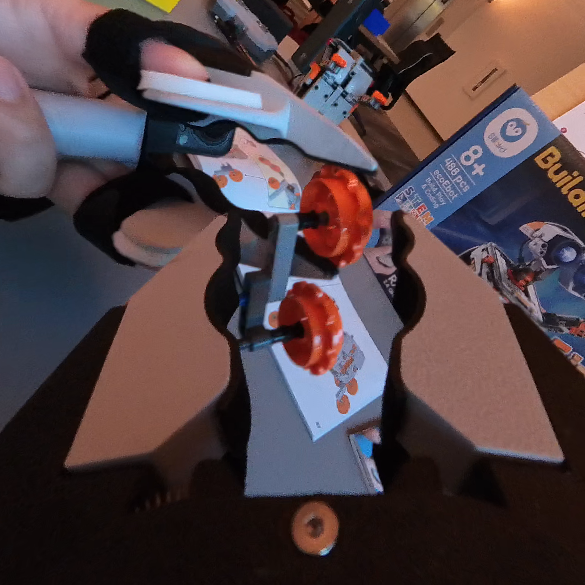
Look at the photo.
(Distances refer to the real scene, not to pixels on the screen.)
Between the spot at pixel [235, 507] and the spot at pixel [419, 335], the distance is 5 centimeters.
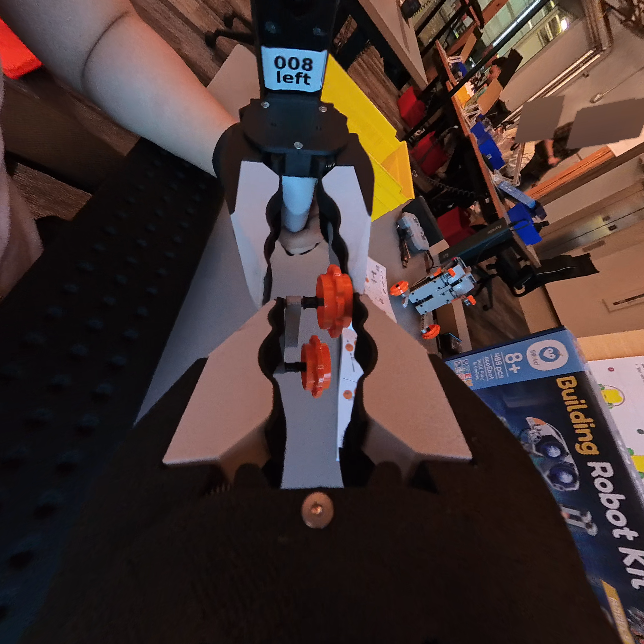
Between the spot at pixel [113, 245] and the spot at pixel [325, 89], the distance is 55 centimeters.
